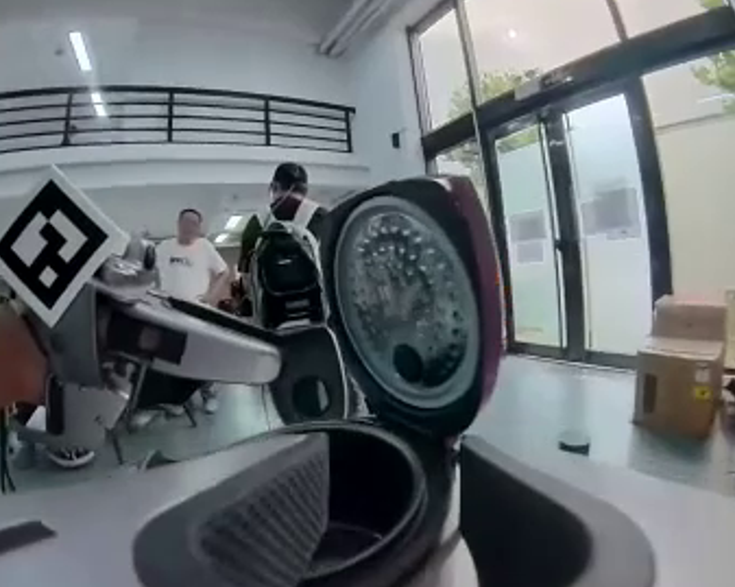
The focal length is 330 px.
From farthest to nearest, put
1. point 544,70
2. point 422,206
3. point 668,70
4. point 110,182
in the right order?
point 110,182
point 544,70
point 668,70
point 422,206

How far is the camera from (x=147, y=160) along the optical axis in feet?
10.65

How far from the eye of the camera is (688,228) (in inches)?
69.68

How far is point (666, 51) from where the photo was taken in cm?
154.7

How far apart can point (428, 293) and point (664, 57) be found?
308.9 cm

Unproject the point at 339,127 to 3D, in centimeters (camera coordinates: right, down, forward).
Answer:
(-46.9, -258.2, 478.7)

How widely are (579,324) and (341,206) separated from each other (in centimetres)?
304.0

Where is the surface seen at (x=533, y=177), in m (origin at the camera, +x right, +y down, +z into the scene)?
(1.602, -1.120, 2.849)

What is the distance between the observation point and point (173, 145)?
335.1cm

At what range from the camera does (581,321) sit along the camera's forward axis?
2.65m

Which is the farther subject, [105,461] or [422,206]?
[105,461]

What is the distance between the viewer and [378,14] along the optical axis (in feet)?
12.15

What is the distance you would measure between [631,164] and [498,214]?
1.42 metres

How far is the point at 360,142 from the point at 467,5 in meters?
2.44

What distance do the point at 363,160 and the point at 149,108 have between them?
304.0 cm

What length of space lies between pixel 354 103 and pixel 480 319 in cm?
546.6

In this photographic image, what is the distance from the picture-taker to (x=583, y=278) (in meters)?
2.58

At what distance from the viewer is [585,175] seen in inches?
94.88

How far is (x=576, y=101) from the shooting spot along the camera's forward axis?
7.560 ft

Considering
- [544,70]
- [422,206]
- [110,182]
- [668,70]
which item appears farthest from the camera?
[110,182]

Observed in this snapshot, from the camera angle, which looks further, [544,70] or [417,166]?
[417,166]

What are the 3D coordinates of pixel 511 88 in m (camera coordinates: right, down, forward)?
(1.451, -2.097, 2.823)

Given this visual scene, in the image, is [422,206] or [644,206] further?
[644,206]
